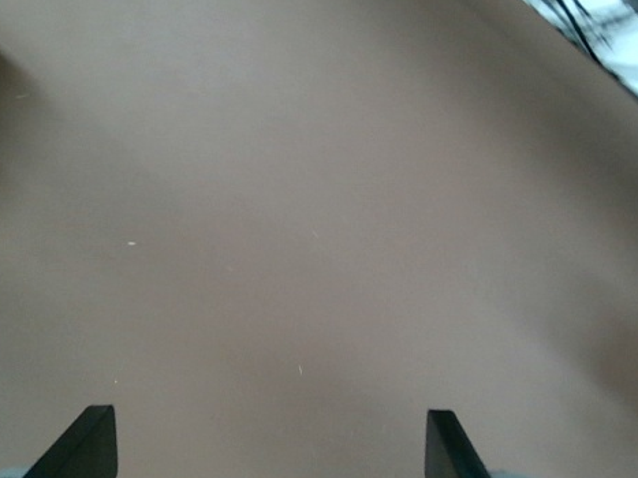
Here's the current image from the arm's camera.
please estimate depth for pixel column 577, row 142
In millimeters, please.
563 millimeters from the camera.
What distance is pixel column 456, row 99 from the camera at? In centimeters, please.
Approximately 55.4 centimeters.
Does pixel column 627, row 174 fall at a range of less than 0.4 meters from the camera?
no
